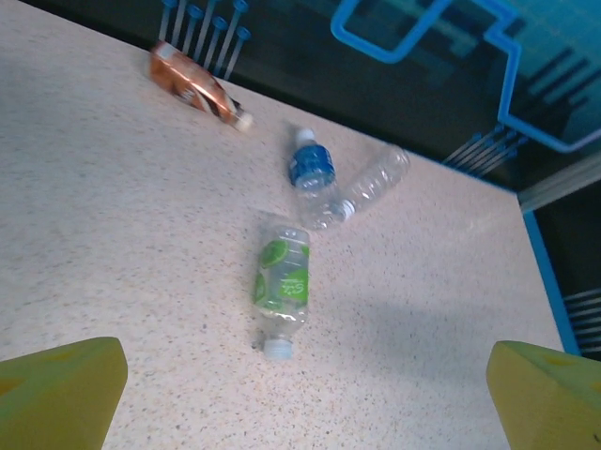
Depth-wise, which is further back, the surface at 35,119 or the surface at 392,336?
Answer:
the surface at 392,336
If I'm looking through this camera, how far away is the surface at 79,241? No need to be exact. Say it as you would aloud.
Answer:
forty centimetres
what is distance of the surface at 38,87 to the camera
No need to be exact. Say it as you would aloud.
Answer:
forty-six centimetres
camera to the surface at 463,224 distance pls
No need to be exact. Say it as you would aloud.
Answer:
seventy-four centimetres
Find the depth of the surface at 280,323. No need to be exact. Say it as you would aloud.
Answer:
forty-two centimetres
